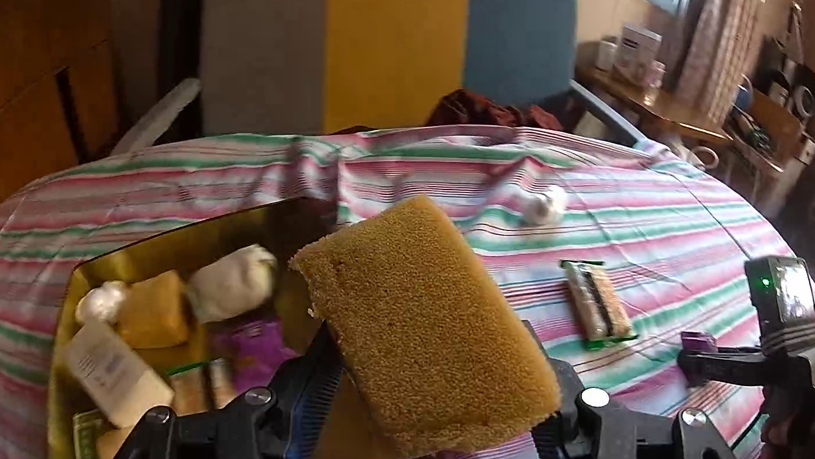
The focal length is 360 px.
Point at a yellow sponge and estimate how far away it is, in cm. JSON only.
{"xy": [444, 364], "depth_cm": 8.0}
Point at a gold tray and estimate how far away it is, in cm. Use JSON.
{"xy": [285, 225], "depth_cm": 33.3}
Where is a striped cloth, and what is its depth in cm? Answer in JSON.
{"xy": [673, 235], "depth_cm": 46.1}
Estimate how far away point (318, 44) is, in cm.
83.6
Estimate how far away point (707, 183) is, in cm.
64.8
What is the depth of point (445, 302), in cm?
9.0
